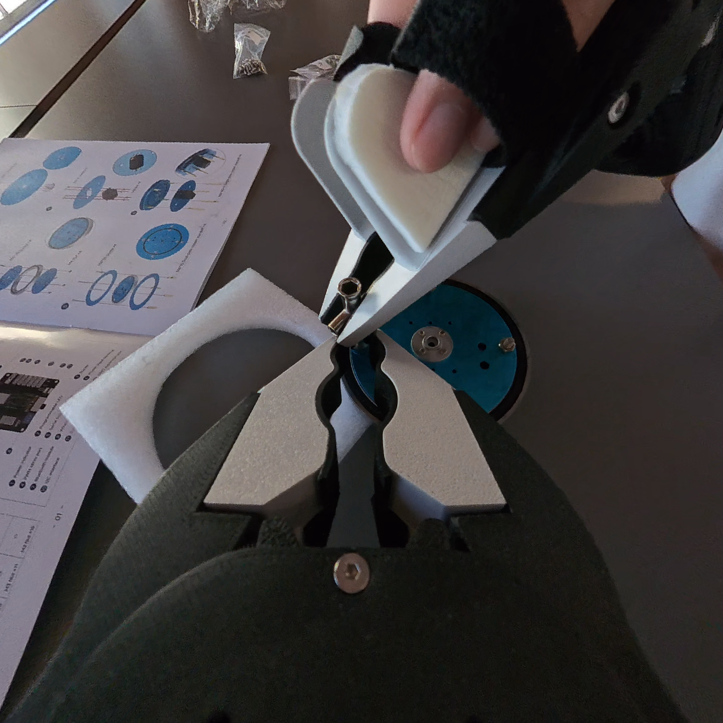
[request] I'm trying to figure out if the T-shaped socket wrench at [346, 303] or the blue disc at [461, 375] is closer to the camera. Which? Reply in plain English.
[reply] I'd say the T-shaped socket wrench.
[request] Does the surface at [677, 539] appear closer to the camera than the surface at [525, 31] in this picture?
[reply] nope
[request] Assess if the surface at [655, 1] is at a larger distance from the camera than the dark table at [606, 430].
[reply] nope
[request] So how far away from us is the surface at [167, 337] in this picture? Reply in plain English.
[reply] Looks like 15.5 cm.
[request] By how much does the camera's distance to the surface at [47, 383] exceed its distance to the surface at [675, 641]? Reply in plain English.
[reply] 5.2 cm.
